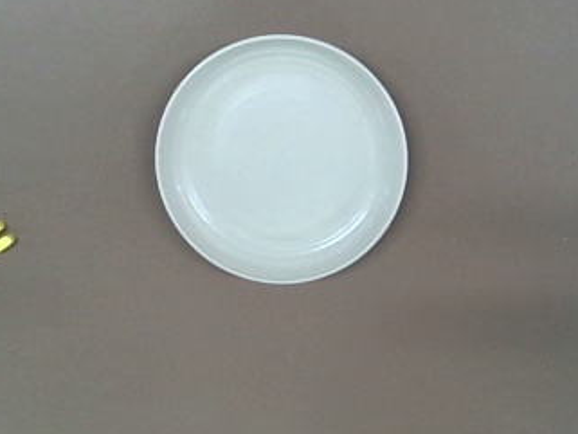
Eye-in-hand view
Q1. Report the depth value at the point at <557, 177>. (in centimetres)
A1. 56.6

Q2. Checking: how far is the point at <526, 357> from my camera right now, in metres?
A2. 0.605

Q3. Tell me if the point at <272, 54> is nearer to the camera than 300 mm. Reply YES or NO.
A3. NO

